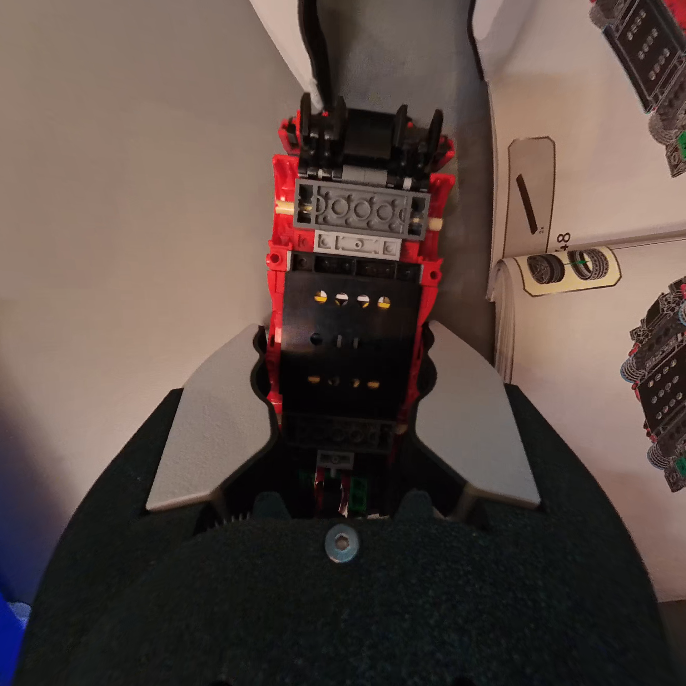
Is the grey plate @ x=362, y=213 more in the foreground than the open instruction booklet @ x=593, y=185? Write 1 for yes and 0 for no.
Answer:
1
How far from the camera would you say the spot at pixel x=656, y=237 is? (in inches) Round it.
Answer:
5 inches.
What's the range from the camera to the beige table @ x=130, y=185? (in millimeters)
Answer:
140 millimeters.
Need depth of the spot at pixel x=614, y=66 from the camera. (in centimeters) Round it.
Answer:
13 centimeters.
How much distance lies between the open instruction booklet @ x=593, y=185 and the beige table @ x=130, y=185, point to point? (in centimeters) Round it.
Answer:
22 centimeters.
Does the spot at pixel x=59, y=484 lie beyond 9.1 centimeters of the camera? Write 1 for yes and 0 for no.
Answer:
1
